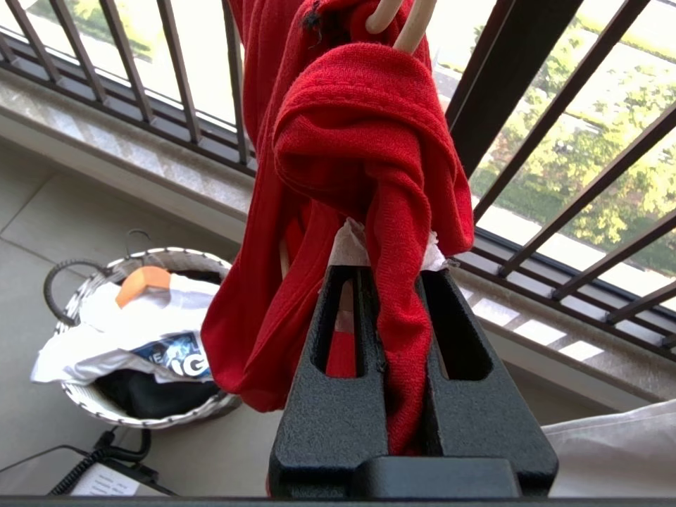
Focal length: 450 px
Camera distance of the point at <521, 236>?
897 millimetres

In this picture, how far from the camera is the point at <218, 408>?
841 millimetres

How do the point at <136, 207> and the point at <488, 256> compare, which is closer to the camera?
the point at <488, 256>

